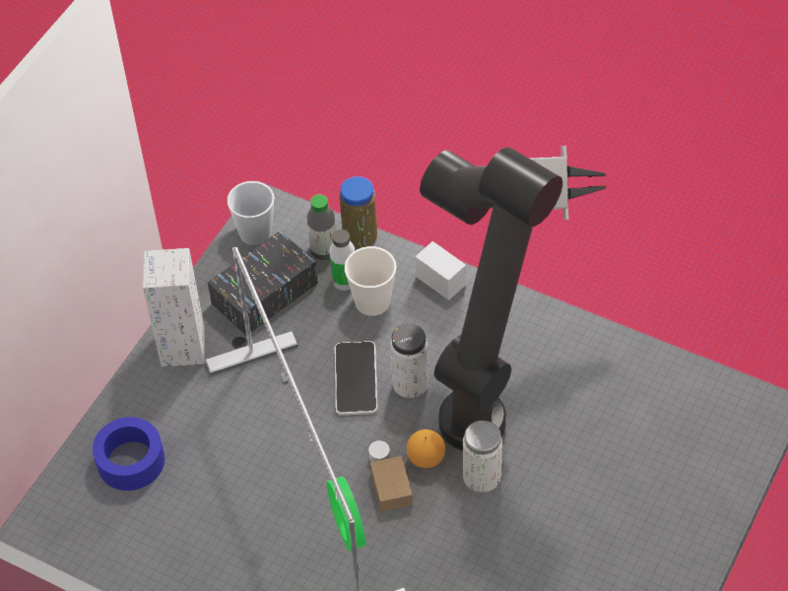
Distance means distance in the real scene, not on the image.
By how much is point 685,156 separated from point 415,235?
679 mm

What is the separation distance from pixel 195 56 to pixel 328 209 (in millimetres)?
1497

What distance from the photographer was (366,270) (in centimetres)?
321.8

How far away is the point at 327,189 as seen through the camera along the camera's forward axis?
4.320m

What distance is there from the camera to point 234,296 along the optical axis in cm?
317.1

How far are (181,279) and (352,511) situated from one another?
53.0 cm

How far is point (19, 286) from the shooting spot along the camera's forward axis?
331.5 centimetres

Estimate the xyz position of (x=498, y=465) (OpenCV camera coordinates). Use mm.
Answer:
(169, 273, 2952)

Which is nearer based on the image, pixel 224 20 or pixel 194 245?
pixel 194 245

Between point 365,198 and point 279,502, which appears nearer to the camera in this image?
point 279,502

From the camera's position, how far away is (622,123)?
4415 millimetres

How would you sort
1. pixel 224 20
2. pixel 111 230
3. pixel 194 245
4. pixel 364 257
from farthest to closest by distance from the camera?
pixel 224 20 > pixel 194 245 > pixel 111 230 > pixel 364 257

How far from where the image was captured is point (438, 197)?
2.867m

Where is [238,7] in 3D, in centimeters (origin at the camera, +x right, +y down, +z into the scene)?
(-39.6, -73.6, 469.0)

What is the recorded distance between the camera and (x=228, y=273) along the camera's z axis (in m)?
3.203

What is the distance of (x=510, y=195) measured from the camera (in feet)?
8.783

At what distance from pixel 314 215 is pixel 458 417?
461 mm
